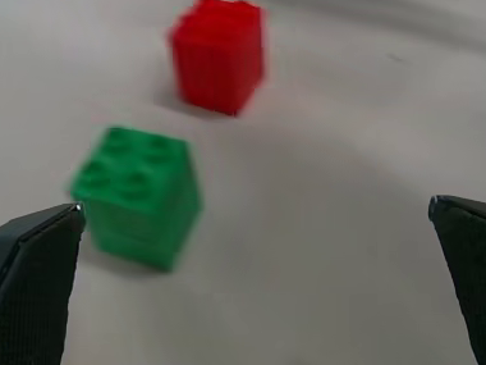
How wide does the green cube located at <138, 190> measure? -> approximately 4 centimetres
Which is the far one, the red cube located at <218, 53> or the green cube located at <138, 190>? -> the red cube
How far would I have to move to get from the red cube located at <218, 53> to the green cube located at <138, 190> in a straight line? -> approximately 7 centimetres
